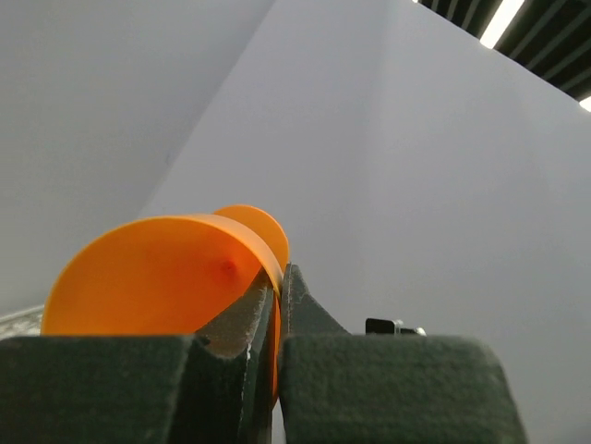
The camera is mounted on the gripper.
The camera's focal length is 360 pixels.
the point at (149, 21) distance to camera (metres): 0.528
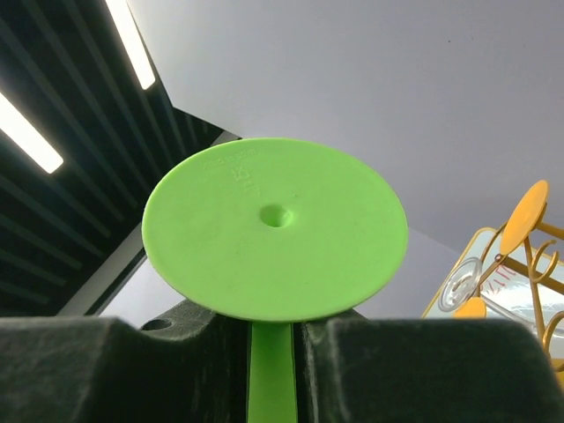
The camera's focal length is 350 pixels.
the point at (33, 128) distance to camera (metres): 1.614
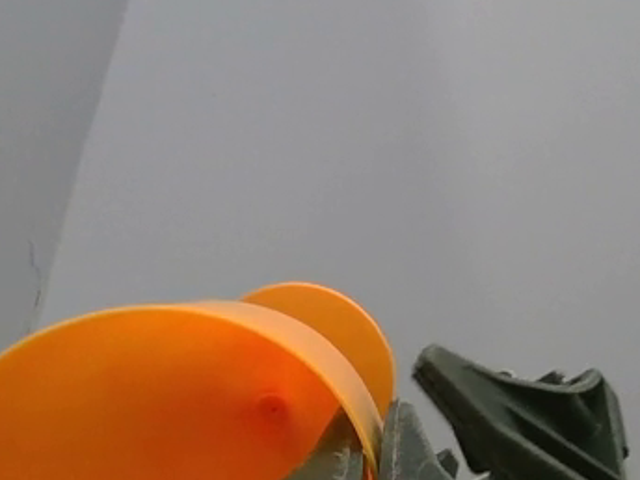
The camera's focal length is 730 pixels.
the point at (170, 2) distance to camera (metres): 0.725
